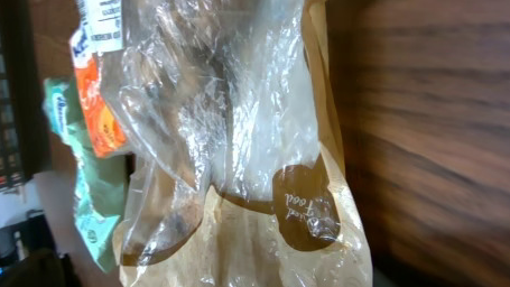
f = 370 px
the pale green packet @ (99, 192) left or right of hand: left
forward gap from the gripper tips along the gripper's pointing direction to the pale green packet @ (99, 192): 14.1 cm
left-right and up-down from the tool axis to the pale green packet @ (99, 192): 7.8 cm left, then 6.9 cm down
